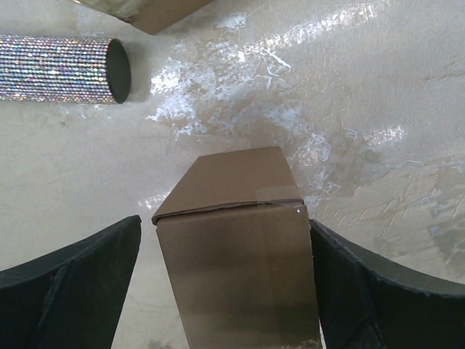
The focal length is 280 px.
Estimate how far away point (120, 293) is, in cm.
12.1
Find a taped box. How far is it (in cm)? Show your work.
Location: (233, 228)
Edges: (164, 259), (310, 246)
Apparent size = √((310 - 164)² + (259 - 246)²) = 147 px
Real size ≈ 5.8 cm
Distance = focal length × real size / apparent size = 280 × 5.8 / 147 = 11.0 cm
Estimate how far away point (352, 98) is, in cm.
19.1
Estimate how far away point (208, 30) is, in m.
0.182
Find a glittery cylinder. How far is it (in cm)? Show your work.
Location: (42, 68)
Edges: (63, 102), (66, 38)
Apparent size = √((66 - 63)² + (102 - 38)²) = 64 px
Real size ≈ 3.6 cm
Distance = focal length × real size / apparent size = 280 × 3.6 / 64 = 15.8 cm
